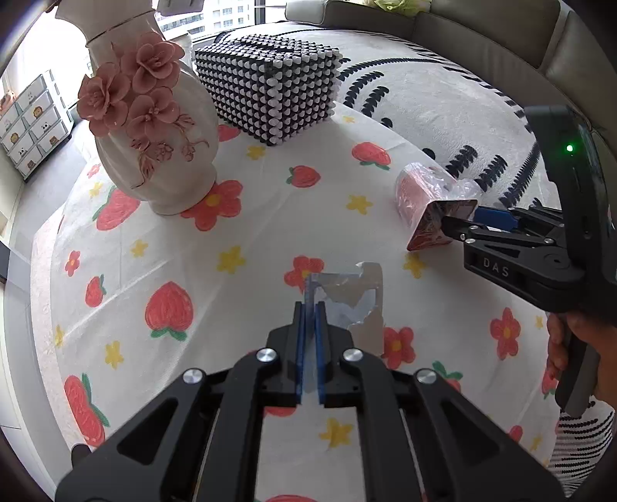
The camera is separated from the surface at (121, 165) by 128 millimeters.
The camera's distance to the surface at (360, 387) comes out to 66 millimeters.
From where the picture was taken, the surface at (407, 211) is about 203 millimeters away.
